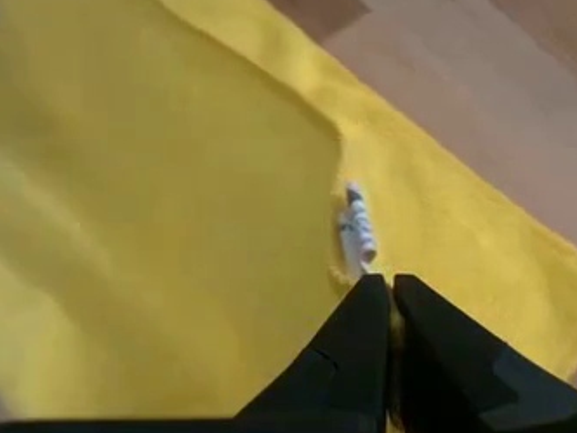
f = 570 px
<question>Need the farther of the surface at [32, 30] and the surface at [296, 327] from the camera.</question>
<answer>surface at [32, 30]</answer>
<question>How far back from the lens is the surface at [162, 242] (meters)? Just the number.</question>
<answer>0.236</answer>
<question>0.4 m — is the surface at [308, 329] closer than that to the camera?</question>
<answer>Yes</answer>
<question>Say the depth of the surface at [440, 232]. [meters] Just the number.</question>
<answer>0.215</answer>
